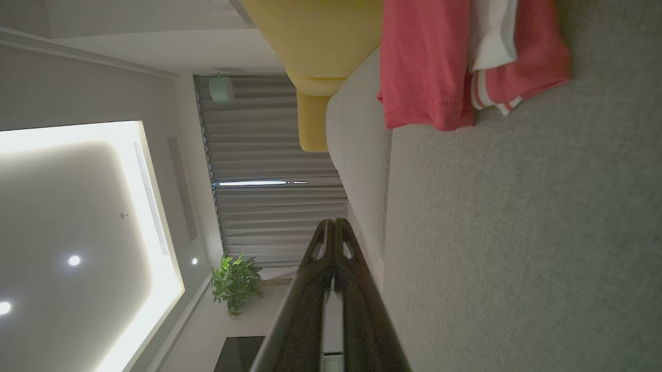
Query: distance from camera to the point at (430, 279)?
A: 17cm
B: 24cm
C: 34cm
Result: B: 24cm
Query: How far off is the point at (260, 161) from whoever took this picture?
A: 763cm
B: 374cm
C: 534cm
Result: B: 374cm
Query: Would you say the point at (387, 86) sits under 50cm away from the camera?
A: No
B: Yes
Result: B: Yes
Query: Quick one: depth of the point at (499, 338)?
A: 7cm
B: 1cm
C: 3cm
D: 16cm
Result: D: 16cm
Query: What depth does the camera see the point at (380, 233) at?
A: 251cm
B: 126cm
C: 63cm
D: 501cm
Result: C: 63cm
